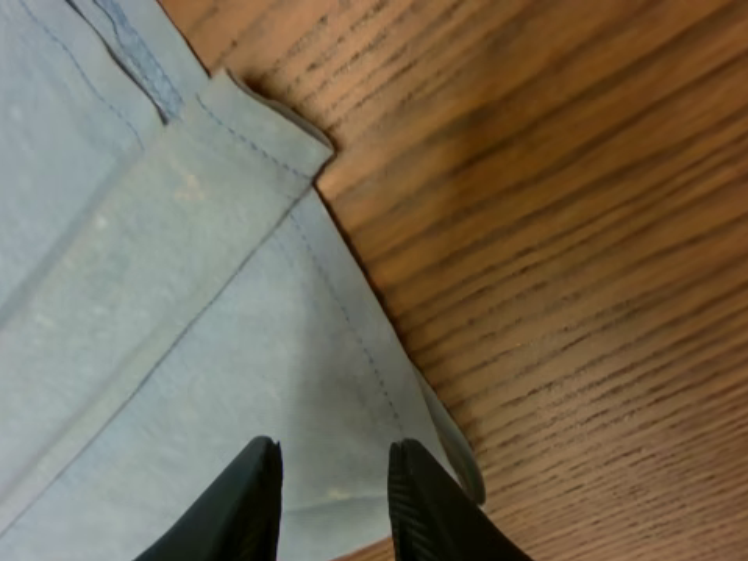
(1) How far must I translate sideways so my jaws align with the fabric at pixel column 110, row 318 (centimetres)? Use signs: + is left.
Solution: 6.6
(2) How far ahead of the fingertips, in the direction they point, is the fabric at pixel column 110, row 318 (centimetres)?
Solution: 5.9
